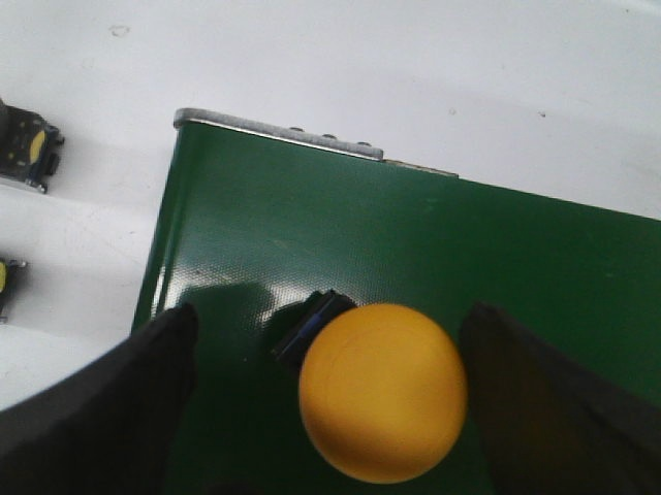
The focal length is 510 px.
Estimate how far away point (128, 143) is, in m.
0.25
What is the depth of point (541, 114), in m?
0.30
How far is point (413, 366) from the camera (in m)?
0.11
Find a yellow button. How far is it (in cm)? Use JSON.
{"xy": [382, 382], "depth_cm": 11.2}
